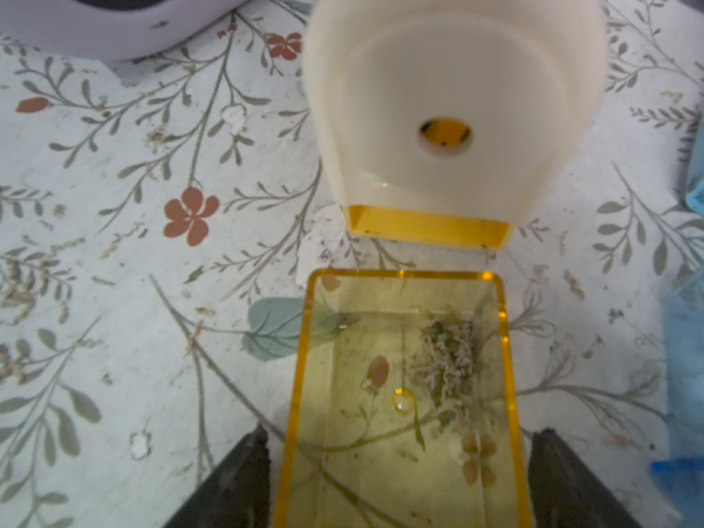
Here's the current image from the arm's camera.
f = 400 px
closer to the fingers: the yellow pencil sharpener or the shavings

the shavings

